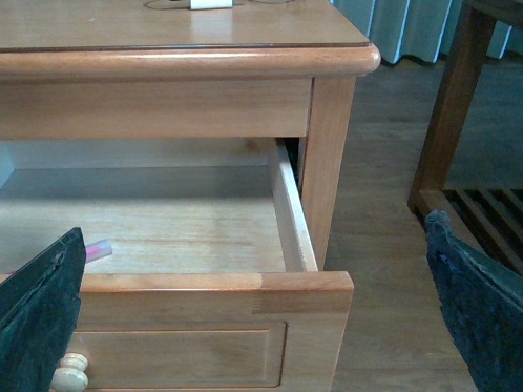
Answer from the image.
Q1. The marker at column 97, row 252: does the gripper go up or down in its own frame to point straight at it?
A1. Down

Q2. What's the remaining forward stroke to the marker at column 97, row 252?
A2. Roughly 22.4 centimeters

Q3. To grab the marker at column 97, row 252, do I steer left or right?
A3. Left

